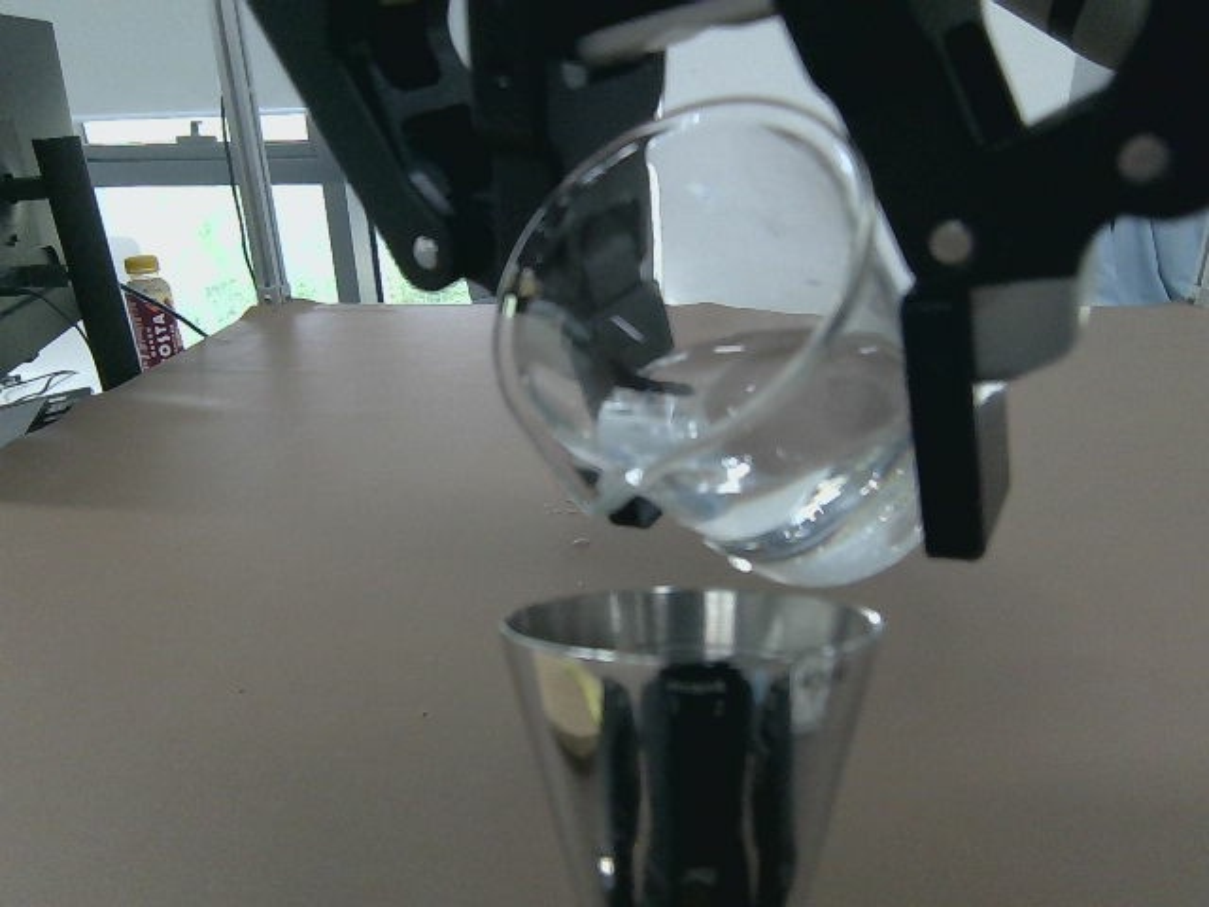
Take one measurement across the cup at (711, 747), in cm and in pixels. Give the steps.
Physical size: about 3.6 cm
Edges: (535, 747), (845, 747)
Size in the image = 845 - 535 = 310 px
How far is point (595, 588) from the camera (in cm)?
51.3
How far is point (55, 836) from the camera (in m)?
0.35
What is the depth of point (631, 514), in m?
0.13
